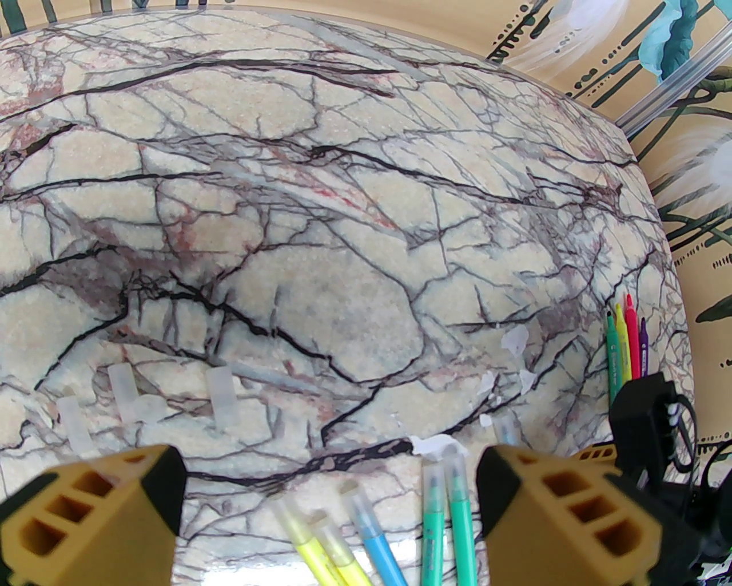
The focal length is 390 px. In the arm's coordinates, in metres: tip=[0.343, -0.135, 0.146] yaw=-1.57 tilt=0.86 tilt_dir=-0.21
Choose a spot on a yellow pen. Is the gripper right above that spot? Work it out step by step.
Yellow pen: pixel (283, 505)
Spot straight below the gripper: (257, 433)
Error right in the image ≈ 0.015 m
Error up in the image ≈ -0.047 m
Image right, in the arm's axes = (cos(yaw), sin(yaw)) = (cos(-1.57), sin(-1.57)) = (0.001, -1.000)
Image up, in the arm's axes = (-sin(yaw), cos(yaw)) = (1.000, 0.001)
Move = error right * image right + error up * image up = 0.015 * (0.001, -1.000) + (-0.047) * (1.000, 0.001) = (-0.047, -0.015) m
New position = tip + move = (0.343, -0.135) + (-0.047, -0.015) = (0.296, -0.150) m
Distance to move = sqrt((-0.047)^2 + (-0.015)^2) = 0.049 m
Lined up (within 0.02 m)? 0.049 >= 0.02, so no
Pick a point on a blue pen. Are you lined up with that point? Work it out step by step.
Blue pen: pixel (357, 503)
Spot straight below the gripper: (257, 433)
Error right in the image ≈ 0.062 m
Error up in the image ≈ -0.048 m
Image right, in the arm's axes = (cos(yaw), sin(yaw)) = (cos(-1.57), sin(-1.57)) = (0.001, -1.000)
Image up, in the arm's axes = (-sin(yaw), cos(yaw)) = (1.000, 0.001)
Move = error right * image right + error up * image up = 0.062 * (0.001, -1.000) + (-0.048) * (1.000, 0.001) = (-0.048, -0.062) m
New position = tip + move = (0.343, -0.135) + (-0.048, -0.062) = (0.295, -0.197) m
Distance to move = sqrt((-0.048)^2 + (-0.062)^2) = 0.078 m
Lined up (within 0.02 m)? 0.078 >= 0.02, so no
